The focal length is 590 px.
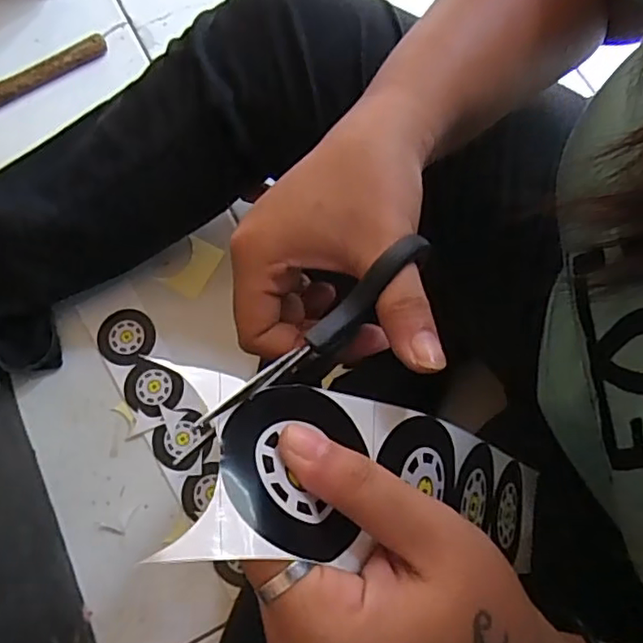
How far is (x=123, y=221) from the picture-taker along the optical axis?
47.7 centimetres

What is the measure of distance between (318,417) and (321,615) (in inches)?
2.31

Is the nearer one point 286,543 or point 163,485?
point 286,543

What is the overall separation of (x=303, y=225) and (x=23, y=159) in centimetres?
35.7

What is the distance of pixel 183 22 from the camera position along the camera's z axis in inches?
25.23

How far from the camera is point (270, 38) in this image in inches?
15.79

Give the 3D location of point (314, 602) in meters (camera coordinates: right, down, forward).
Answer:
(-0.002, 0.073, 0.153)

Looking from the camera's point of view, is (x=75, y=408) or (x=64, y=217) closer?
(x=64, y=217)

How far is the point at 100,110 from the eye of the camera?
1.560 ft

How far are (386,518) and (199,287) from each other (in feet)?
1.406

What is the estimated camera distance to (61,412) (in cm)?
52.4

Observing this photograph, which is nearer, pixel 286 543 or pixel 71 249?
pixel 286 543

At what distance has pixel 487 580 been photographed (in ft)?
0.559

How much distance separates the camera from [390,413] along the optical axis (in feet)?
0.670

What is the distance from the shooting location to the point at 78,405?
526 millimetres

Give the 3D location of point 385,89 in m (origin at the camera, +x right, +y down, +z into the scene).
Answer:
(0.026, -0.094, 0.237)

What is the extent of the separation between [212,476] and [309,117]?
308mm

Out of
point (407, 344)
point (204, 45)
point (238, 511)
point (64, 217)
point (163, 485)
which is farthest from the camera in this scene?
point (163, 485)

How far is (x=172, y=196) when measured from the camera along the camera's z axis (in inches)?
18.65

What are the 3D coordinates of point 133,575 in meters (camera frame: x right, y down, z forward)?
(-0.155, 0.209, 0.484)

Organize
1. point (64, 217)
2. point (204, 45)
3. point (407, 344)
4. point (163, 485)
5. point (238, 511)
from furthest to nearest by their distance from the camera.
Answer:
point (163, 485) > point (64, 217) > point (204, 45) > point (407, 344) > point (238, 511)

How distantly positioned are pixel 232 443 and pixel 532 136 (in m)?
0.297

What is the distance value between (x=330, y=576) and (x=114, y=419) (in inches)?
16.02
